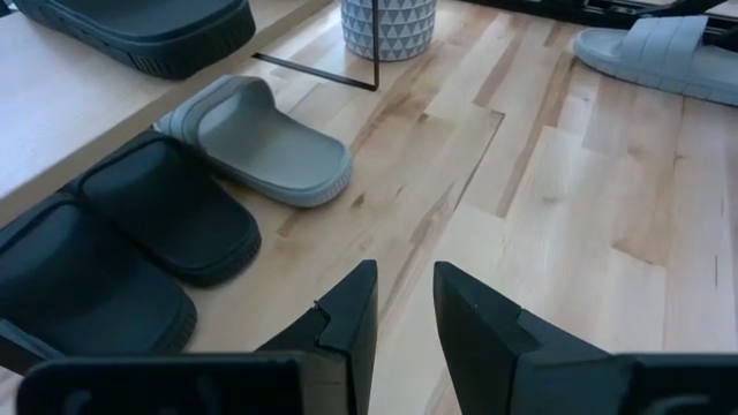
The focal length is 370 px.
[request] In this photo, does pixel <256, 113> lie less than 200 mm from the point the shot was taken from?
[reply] No
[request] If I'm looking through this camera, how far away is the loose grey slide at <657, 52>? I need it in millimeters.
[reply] Around 453 mm
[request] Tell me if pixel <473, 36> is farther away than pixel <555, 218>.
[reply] Yes
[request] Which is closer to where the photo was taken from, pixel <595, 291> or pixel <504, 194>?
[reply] Pixel <595, 291>
